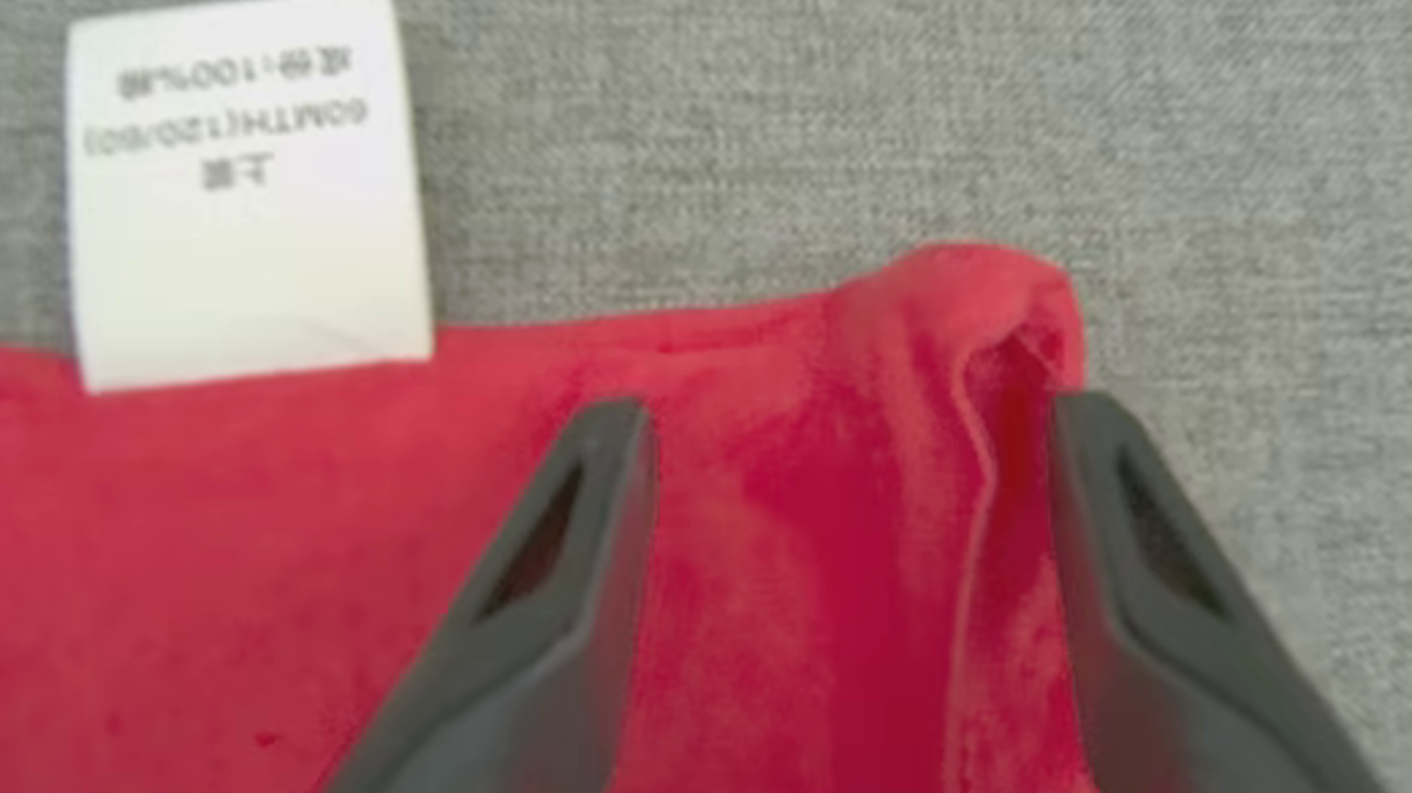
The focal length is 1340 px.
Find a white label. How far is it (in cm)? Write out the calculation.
Location: (245, 186)
Endpoints: (218, 2), (259, 372)
Apparent size = sqrt((259 - 218)^2 + (372 - 2)^2) = 372 px
Real size: about 3.0 cm
Distance = focal length * real size / apparent size = 1340 * 3.0 / 372 = 10.8 cm
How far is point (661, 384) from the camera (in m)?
0.114
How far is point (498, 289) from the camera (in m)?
0.117
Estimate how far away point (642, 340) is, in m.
0.115
